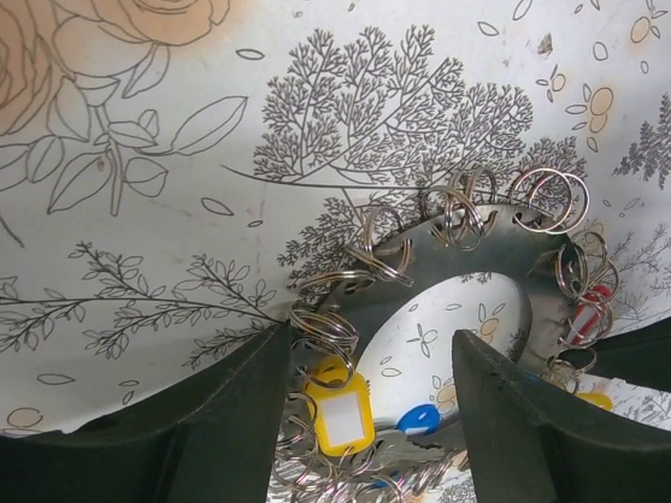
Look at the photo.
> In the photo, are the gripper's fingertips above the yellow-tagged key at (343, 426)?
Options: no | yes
yes
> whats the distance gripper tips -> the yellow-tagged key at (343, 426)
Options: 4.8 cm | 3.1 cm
4.8 cm
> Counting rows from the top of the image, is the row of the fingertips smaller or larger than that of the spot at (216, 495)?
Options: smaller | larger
smaller
